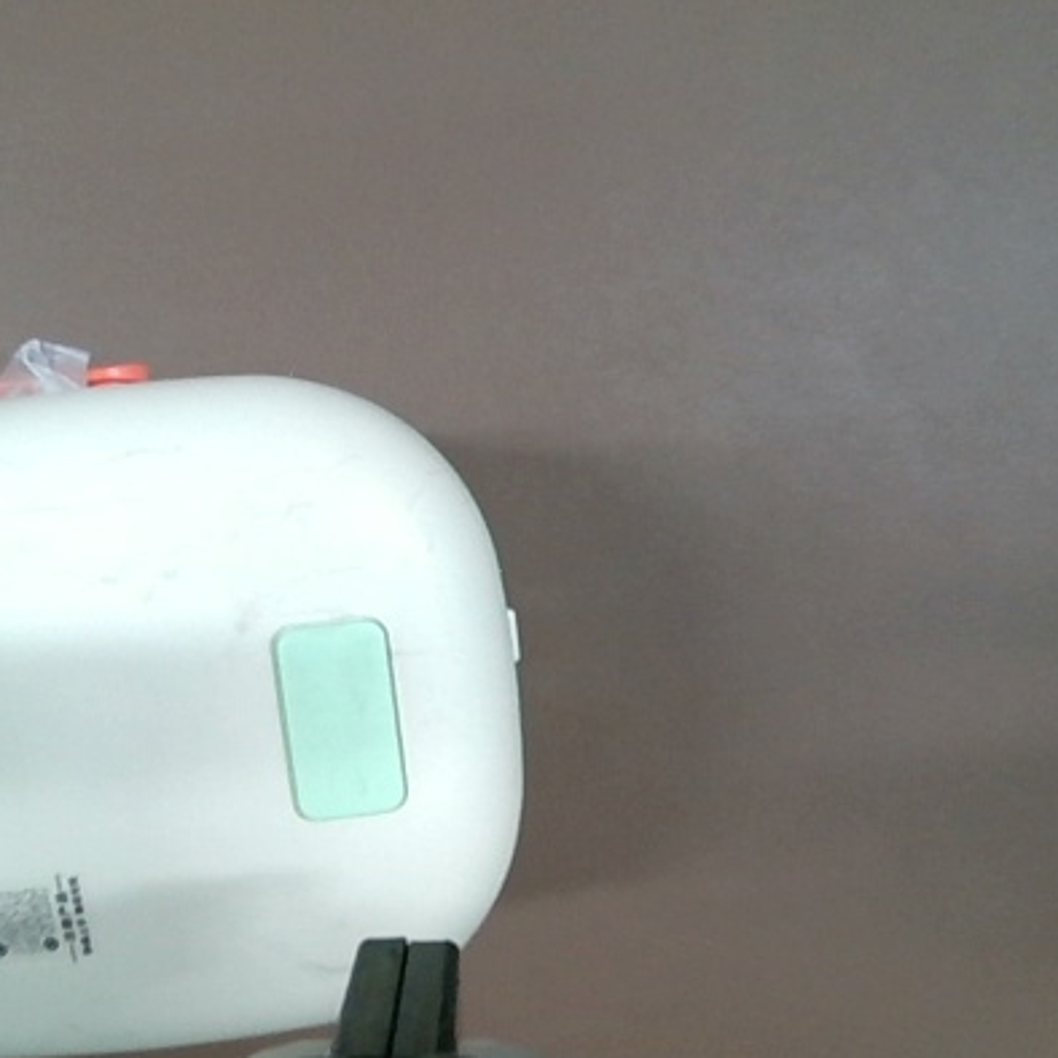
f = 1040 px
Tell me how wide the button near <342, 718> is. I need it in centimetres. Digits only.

2.6

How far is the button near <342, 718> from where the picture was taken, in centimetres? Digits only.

23.3

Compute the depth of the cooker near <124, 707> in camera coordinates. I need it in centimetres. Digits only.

23.2

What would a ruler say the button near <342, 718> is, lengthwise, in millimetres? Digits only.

45

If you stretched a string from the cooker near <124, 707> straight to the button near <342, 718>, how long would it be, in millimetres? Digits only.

49

